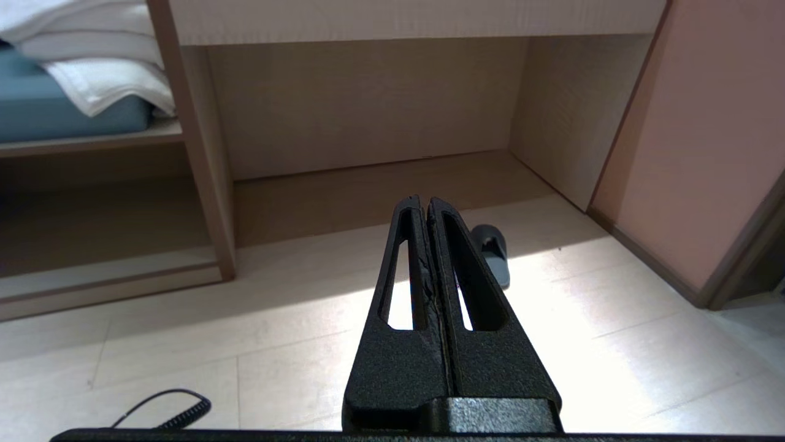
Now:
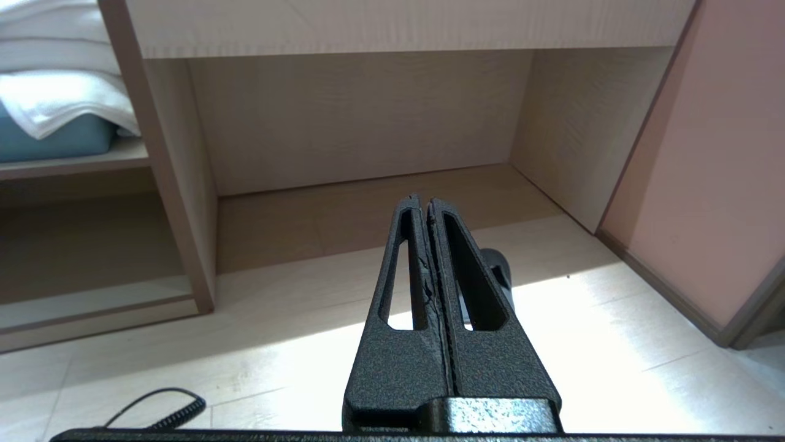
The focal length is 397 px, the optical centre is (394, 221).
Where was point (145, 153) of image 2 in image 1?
[179, 130]
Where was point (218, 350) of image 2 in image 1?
[241, 311]
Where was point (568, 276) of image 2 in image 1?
[559, 249]
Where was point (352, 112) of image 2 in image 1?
[358, 101]
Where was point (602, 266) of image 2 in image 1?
[592, 239]
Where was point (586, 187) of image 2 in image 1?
[577, 168]
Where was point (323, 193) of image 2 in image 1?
[331, 177]
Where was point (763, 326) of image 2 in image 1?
[734, 287]
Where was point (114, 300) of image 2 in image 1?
[148, 267]
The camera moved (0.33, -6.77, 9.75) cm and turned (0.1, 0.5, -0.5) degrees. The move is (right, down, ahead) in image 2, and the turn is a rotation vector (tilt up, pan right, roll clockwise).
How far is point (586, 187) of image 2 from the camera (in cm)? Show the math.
In image 1: (577, 168)
Lens distortion: small
With the camera's turn undone = (577, 168) rotated by (-0.1, -0.5, 0.5) degrees = (573, 170)
Parallax in y = 170 - 187 = -17 px
Pixels from centre = 170 - 221 = -51 px
Depth = (focal length × move down - pixels from centre × move ahead) / parallax = (397 × (-6.77) - (-51) × 9.75) / (-17) = (-2687.69 - (-497.25)) / (-17) = -2190.44 / (-17) = 128.8 cm
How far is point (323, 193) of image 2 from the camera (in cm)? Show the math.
In image 1: (331, 177)
Lens distortion: small
With the camera's turn undone = (331, 177) rotated by (-0.1, -0.5, 0.5) degrees = (328, 177)
Parallax in y = 177 - 193 = -16 px
Pixels from centre = 177 - 221 = -44 px
Depth = (focal length × move down - pixels from centre × move ahead) / parallax = (397 × (-6.77) - (-44) × 9.75) / (-16) = (-2687.69 - (-429)) / (-16) = -2258.69 / (-16) = 141.2 cm
